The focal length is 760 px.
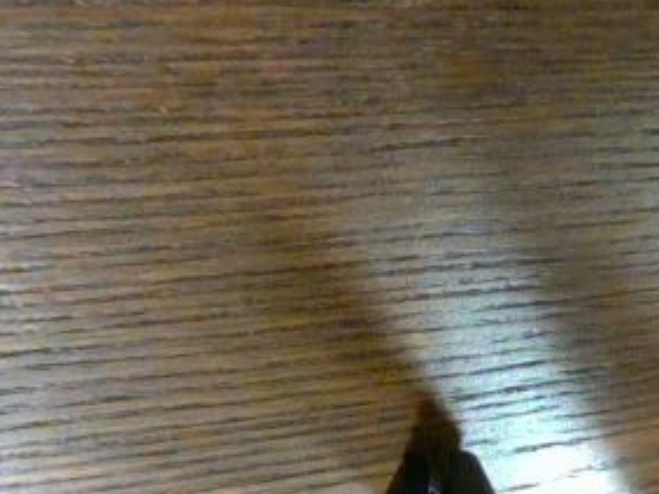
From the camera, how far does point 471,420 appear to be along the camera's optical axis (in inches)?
3.66

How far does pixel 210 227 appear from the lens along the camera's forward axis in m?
0.074

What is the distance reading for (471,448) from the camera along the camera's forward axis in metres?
0.096

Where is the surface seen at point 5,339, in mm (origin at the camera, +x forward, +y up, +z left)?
(78, -9, 30)

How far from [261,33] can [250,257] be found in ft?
0.073

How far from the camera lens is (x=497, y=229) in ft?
0.255

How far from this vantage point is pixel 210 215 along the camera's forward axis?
0.073 metres

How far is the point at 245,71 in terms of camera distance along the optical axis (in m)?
0.066

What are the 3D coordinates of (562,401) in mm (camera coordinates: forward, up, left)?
(93, -20, -30)

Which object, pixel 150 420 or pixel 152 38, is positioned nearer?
pixel 152 38

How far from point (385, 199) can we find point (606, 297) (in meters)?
0.031

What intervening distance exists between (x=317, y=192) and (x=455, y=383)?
3.1cm

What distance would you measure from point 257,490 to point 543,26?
63 millimetres

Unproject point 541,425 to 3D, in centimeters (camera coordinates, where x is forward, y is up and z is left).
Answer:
(9.5, -2.3, -2.7)

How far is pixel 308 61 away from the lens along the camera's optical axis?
0.216ft

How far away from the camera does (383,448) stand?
3.67 inches

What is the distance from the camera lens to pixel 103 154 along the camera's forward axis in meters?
0.069

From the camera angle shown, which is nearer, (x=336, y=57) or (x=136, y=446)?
(x=336, y=57)

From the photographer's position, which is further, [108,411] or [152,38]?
[108,411]

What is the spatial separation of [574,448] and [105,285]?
2.47 inches

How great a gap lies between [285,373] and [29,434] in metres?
0.027
